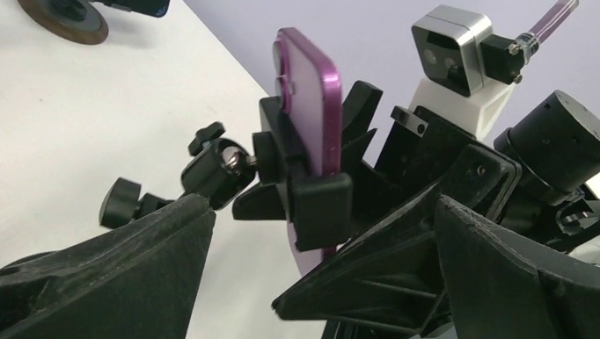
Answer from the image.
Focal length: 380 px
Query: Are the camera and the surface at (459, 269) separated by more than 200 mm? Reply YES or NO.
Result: NO
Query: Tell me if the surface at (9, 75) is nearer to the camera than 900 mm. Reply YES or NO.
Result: YES
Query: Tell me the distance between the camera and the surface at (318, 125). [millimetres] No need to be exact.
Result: 143 mm
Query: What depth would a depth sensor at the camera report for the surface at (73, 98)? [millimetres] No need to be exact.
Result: 404 mm
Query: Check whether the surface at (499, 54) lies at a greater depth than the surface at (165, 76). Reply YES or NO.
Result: NO
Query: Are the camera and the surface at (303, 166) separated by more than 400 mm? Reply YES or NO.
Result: NO
